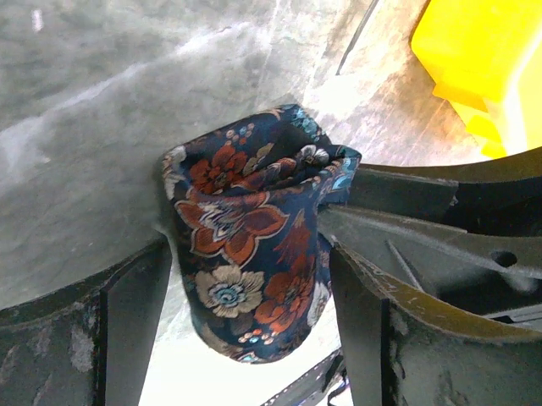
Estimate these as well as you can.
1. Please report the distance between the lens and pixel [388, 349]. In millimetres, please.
It's roughly 80 millimetres from the lens.
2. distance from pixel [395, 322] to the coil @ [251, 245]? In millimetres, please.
Somewhere around 57 millimetres.
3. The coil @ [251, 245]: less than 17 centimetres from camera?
Yes
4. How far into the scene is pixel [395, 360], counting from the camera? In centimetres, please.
7.6 centimetres or so.
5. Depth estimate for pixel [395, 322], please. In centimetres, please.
I'd say 7.7 centimetres.
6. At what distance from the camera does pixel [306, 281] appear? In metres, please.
The camera is 0.141 metres from pixel [306, 281].
